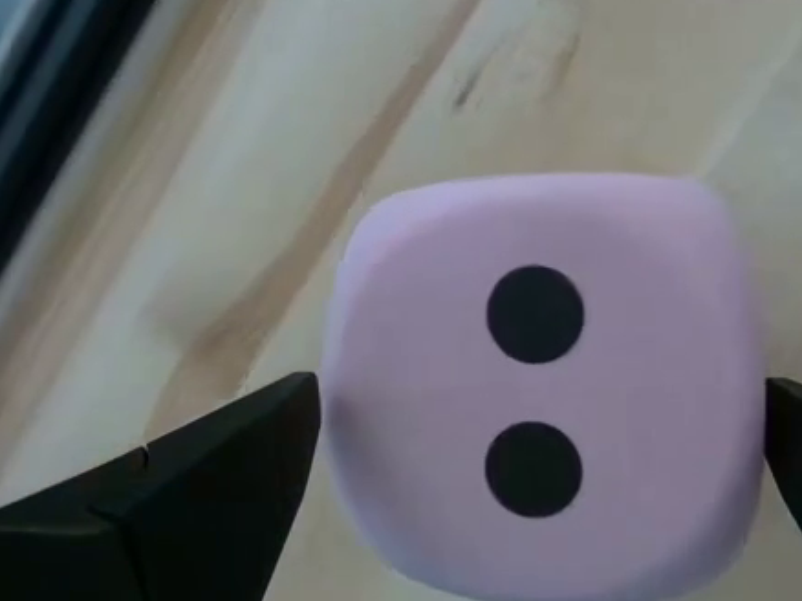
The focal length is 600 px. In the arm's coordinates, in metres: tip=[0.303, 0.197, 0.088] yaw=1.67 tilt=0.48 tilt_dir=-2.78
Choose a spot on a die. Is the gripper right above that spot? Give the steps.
Die: at (539, 387)
Spot straight below the gripper: (538, 412)
Error right in the picture ≈ 0.000 m
Error up in the picture ≈ 0.005 m
Picture right, in the arm's axes = (cos(yaw), sin(yaw)) = (cos(1.67), sin(1.67)) = (-0.099, 0.995)
Picture up, in the arm's axes = (-sin(yaw), cos(yaw)) = (-0.995, -0.099)
Move = error right × picture right + error up × picture up = 0.000 × (-0.099, 0.995) + 0.005 × (-0.995, -0.099) = (-0.005, 0.000) m
New position = tip + move = (0.303, 0.197) + (-0.005, 0.000) = (0.298, 0.197) m
Distance to move = √((-0.005)² + 0.000²) = 0.005 m
Lined up (within 0.02 m)? 0.005 < 0.02, so yes
